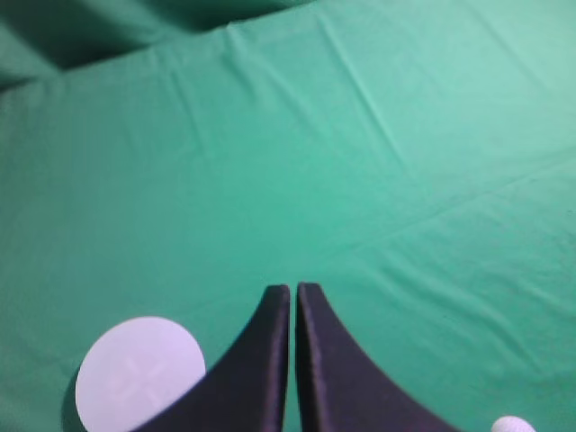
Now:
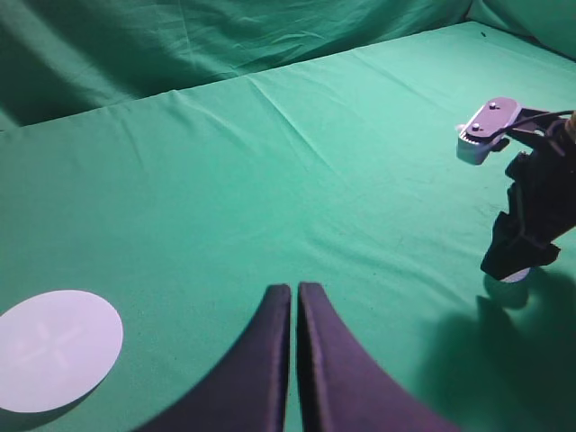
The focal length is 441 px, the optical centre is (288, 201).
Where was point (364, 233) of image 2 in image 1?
[437, 263]
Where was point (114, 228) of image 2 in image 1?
[183, 234]
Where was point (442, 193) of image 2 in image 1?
[524, 217]
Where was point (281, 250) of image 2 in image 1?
[351, 278]
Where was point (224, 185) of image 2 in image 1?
[291, 184]
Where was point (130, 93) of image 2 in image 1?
[177, 23]
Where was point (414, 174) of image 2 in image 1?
[497, 185]
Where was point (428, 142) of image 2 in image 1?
[518, 138]
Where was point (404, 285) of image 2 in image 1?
[472, 333]
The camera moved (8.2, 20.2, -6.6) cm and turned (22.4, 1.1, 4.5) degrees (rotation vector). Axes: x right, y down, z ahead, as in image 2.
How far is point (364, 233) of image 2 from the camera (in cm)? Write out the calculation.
Match in image 1: (437, 263)
Lens distortion: small
With the camera's turn undone = (437, 263) rotated by (-22.4, -1.1, -4.5) degrees = (460, 444)
Disparity in y = 444 - 233 = 211 px
Pixels from centre = 444 - 201 = 243 px
Depth = (focal length · move down - pixels from centre · move ahead) / disparity = (441 · 20.2 - 243 · (-6.6)) / 211 = (8908.2 - (-1603.8)) / 211 = 10512 / 211 = 49.8 cm
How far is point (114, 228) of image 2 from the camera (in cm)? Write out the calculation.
Match in image 1: (183, 234)
Lens distortion: small
With the camera's turn undone = (183, 234) rotated by (-22.4, -1.1, -4.5) degrees = (171, 433)
Disparity in y = 433 - 228 = 205 px
Pixels from centre = 433 - 201 = 232 px
Depth = (focal length · move down - pixels from centre · move ahead) / disparity = (441 · 20.2 - 232 · (-6.6)) / 205 = (8908.2 - (-1531.2)) / 205 = 10439.4 / 205 = 50.9 cm
